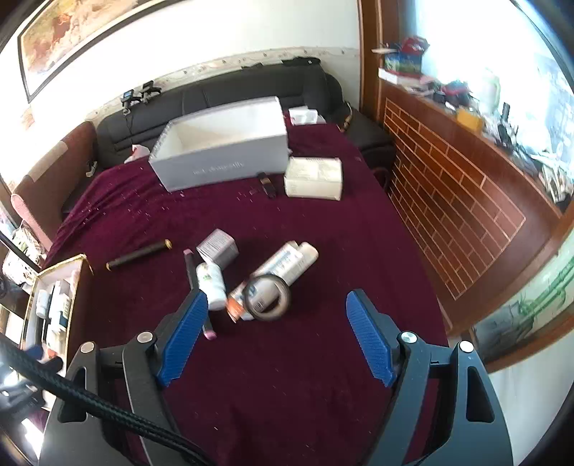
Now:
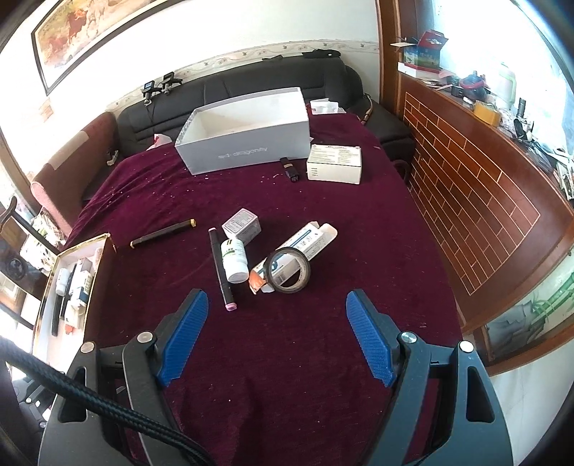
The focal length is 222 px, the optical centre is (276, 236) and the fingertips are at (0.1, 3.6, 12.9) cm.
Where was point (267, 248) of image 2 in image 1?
[245, 272]
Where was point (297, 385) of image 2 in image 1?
[284, 412]
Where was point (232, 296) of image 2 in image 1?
[211, 325]
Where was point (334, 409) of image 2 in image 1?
[323, 433]
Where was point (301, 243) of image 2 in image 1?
[280, 267]
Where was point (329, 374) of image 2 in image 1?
[315, 400]
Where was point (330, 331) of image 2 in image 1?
[315, 357]
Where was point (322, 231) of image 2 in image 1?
[302, 252]
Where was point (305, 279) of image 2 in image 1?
[285, 305]
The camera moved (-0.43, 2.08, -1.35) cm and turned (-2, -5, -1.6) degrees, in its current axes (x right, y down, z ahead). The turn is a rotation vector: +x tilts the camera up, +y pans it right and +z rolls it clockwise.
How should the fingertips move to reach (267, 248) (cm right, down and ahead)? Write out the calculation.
In image 1: (245, 272)
Lens distortion: small
With the camera's turn undone = (245, 272) rotated by (2, 5, 1.6) degrees = (264, 263)
Shift in y = 263 - 248 = 15 px
Pixels from centre = 263 - 236 = 27 px
Depth = (focal length * move down - pixels from centre * move ahead) / shift = (222 * 2.08 - 27 * (-1.35)) / 15 = (461.76 - (-36.45)) / 15 = 498.21 / 15 = 33.2 cm
Right of the camera = (x - centre x) * depth / focal length = (267 - 276) * 33.2 / 222 = -1.3 cm
Down from the camera = (y - centre y) * depth / focal length = (248 - 236) * 33.2 / 222 = 1.8 cm
Offset = (right, down, depth) - fingertips = (-1.3, 1.8, 33.2) - (0.1, 3.6, 12.9) = (-1.4, -1.8, 20.3) cm
Between the fingers? no
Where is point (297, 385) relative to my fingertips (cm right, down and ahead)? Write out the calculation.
In image 1: (284, 412)
Lens distortion: too large to triangulate
Estimated depth ~ 20.6 cm
Right of the camera ~ 2.4 cm
Down from the camera ~ 16.7 cm
Offset = (right, down, depth) - fingertips = (2.4, 16.7, 20.6) - (0.1, 3.6, 12.9) = (2.3, 13.1, 7.7) cm
Between the fingers? no
